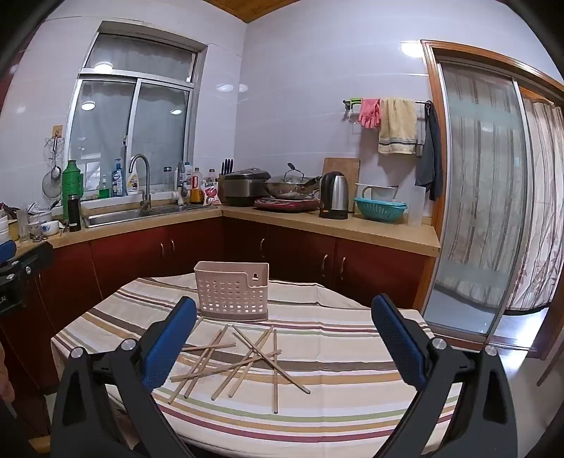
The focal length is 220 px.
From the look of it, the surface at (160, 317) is 0.50 m from the camera.
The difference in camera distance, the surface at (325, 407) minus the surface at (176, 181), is -1.20 m.
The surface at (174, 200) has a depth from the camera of 1.49 m.
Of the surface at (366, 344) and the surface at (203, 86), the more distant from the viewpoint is the surface at (203, 86).
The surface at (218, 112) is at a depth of 1.68 m.
